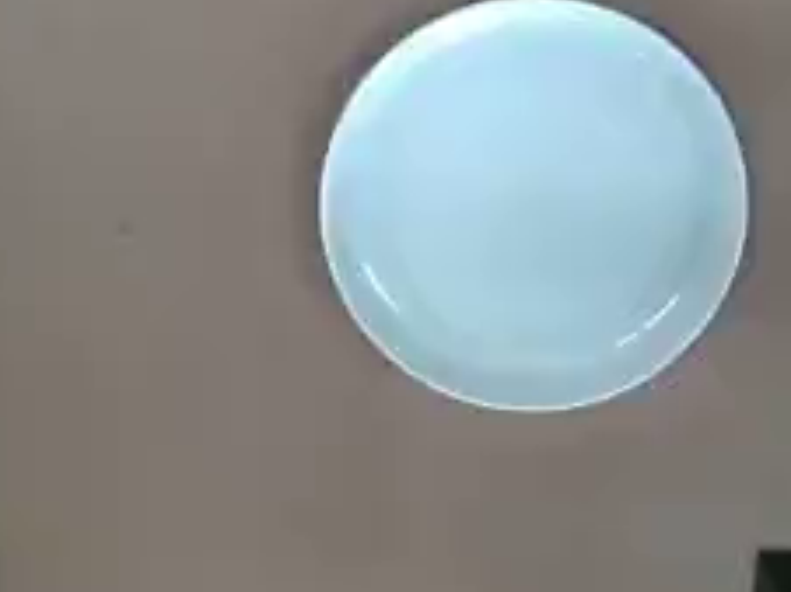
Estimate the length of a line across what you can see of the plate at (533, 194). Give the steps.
True size: about 18.4 cm
Edge pixels: (323, 204), (747, 204)
Apparent size = 747 - 323 = 424 px
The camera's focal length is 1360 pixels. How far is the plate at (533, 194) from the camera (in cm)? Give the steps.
Depth = focal length * true size / apparent size = 1360 * 18.4 / 424 = 59.0 cm
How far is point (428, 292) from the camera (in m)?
0.606
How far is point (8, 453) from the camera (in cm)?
63.1
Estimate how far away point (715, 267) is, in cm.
59.7
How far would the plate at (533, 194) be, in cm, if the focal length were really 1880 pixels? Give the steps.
Depth = focal length * true size / apparent size = 1880 * 18.4 / 424 = 81.6 cm
